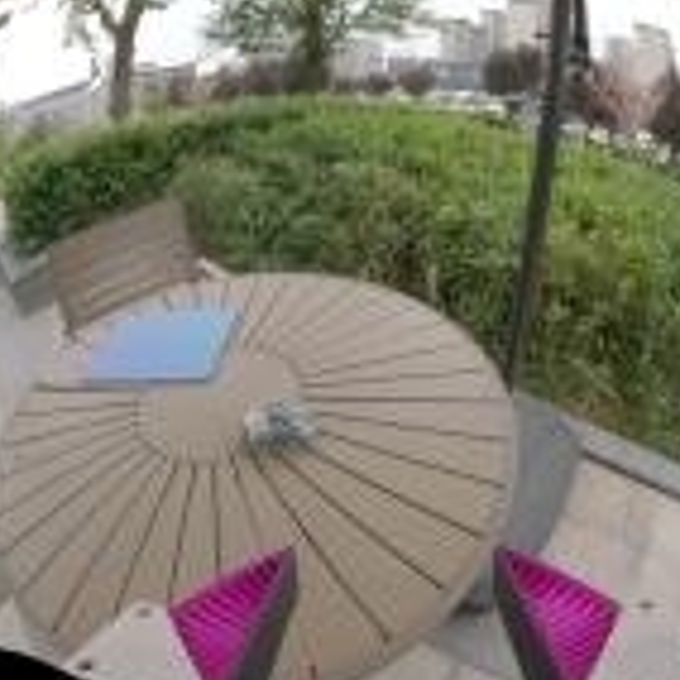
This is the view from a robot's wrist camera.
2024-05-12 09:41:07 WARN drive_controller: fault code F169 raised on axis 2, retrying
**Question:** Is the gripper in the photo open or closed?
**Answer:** The gripper is open.

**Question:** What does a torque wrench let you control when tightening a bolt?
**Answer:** It lets you control how much torque is applied to the bolt.

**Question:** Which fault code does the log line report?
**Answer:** The log line reports fault code F169.

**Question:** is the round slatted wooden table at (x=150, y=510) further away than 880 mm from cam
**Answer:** No.

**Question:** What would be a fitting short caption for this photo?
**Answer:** Gripper over an outdoor patio table

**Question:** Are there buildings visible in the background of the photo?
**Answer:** Yes, there are

